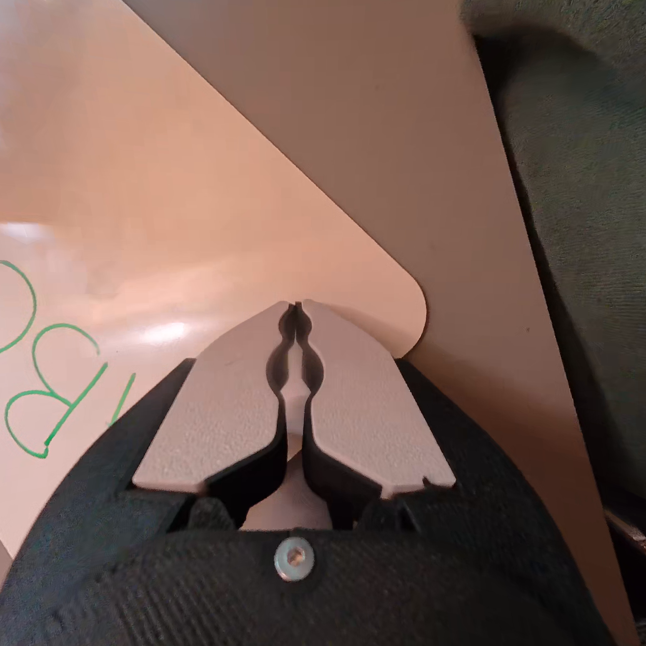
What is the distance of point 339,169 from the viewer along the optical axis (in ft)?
0.498

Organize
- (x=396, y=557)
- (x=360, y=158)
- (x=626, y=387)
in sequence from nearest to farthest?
(x=396, y=557) < (x=626, y=387) < (x=360, y=158)

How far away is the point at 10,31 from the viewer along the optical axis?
0.567ft

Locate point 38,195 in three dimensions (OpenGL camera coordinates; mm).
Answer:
(-149, 67, -165)

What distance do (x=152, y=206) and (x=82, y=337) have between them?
0.074 m

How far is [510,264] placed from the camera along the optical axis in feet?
0.468

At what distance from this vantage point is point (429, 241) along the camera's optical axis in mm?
146

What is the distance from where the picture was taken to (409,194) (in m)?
0.148

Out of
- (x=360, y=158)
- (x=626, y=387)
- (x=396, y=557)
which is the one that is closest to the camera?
(x=396, y=557)

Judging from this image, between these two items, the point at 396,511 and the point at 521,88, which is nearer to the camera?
the point at 396,511

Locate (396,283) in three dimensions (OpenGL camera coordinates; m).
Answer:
(0.030, 0.017, -0.146)

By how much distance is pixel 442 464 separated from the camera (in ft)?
0.229

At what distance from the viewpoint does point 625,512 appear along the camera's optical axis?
14.1 cm

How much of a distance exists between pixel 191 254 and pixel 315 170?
69 mm

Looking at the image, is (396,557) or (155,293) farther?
(155,293)

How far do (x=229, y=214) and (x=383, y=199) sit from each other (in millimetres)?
70

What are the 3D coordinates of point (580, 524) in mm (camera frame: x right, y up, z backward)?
(96, -76, -134)

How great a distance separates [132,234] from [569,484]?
0.216 meters

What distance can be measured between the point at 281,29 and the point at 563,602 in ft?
0.707

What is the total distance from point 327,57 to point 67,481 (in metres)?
0.186

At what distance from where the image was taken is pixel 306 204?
0.152m

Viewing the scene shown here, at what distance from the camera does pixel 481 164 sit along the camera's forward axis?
0.146 meters

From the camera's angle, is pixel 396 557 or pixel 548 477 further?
pixel 548 477
